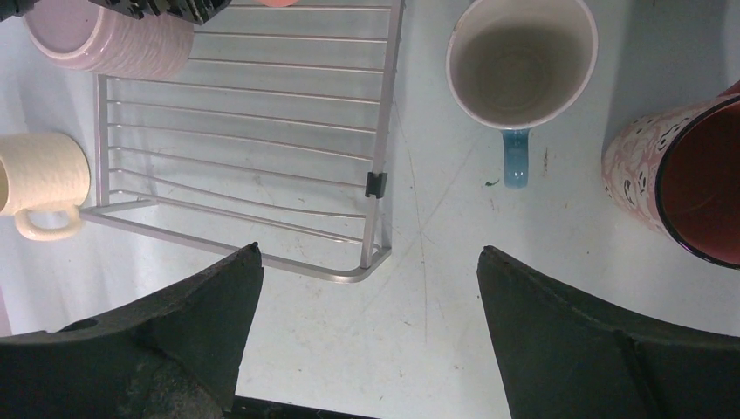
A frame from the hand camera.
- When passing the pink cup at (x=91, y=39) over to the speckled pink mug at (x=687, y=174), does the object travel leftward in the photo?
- No
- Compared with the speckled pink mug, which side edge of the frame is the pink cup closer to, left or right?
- Left
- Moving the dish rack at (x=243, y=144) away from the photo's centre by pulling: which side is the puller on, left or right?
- Left
